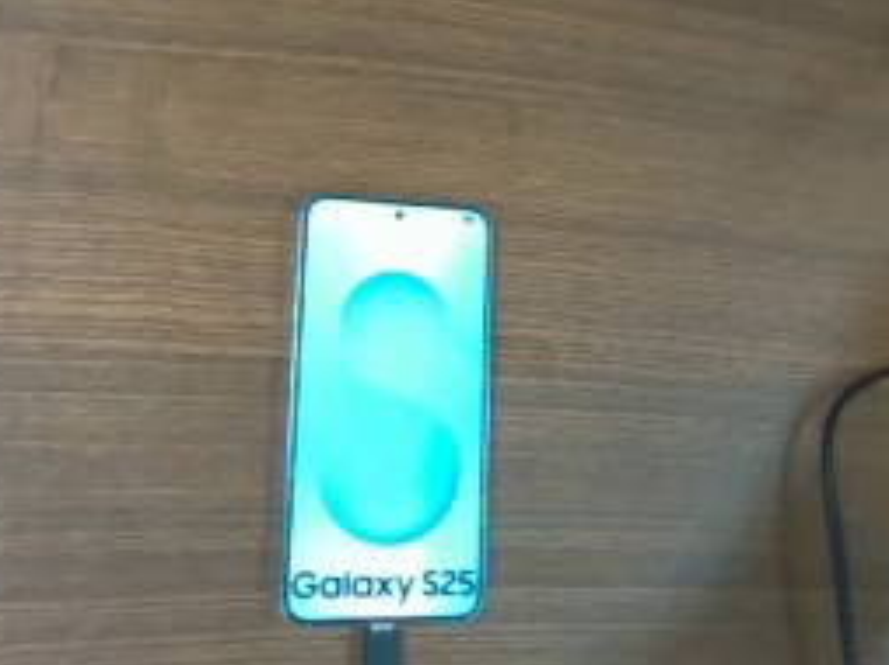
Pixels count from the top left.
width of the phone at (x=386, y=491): 7.0 centimetres
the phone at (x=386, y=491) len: 14.3 centimetres
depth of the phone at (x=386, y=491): 39.3 centimetres
